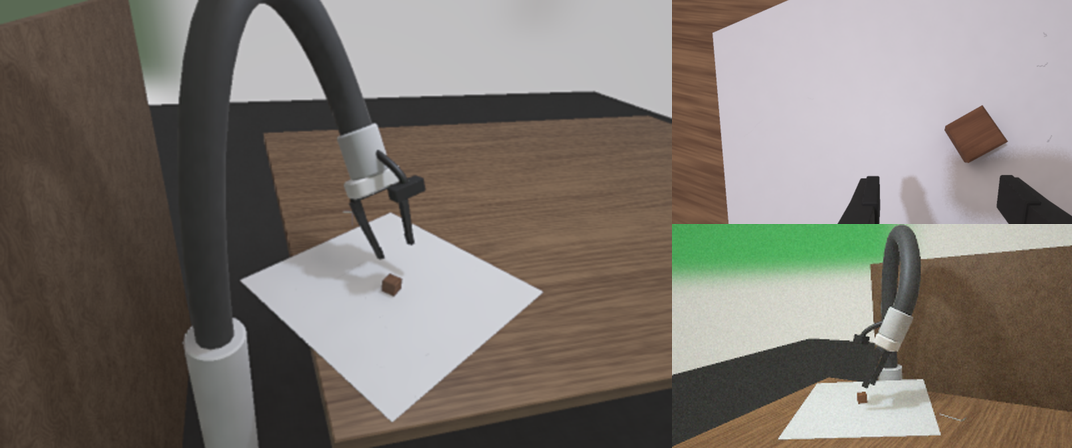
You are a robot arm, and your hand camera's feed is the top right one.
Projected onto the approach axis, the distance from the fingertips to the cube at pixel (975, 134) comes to 38 mm.
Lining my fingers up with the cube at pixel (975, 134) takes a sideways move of 30 mm to the right.
